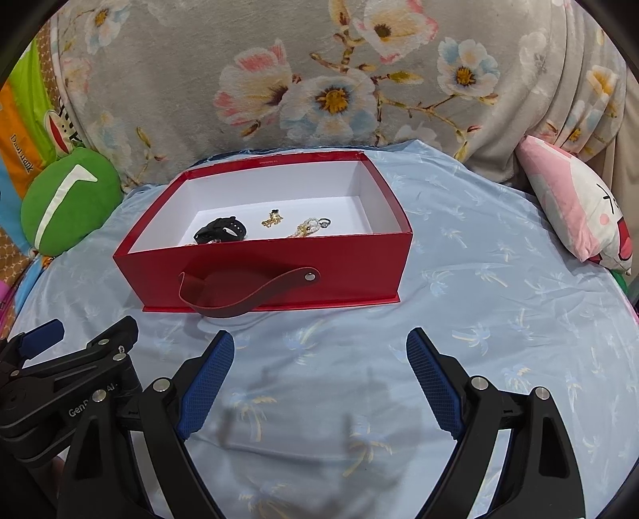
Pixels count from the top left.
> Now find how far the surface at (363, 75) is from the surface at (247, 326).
508 mm
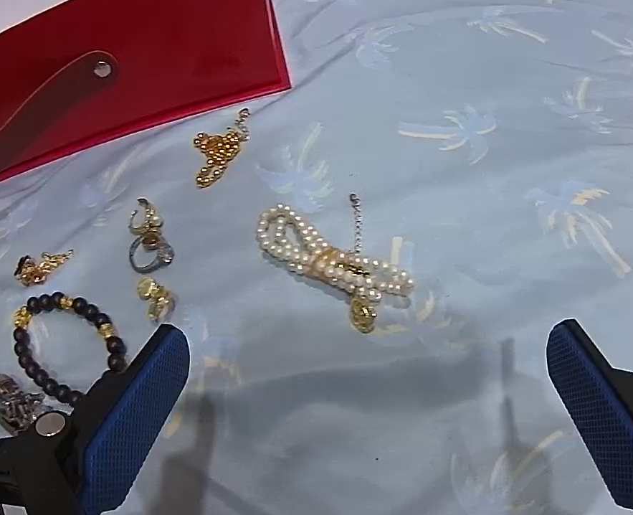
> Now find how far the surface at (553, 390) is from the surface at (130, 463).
139 mm
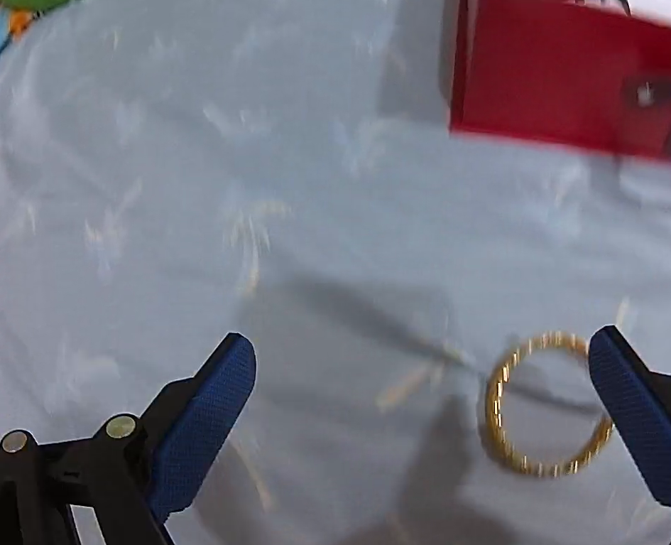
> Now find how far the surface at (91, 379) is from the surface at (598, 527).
234 mm
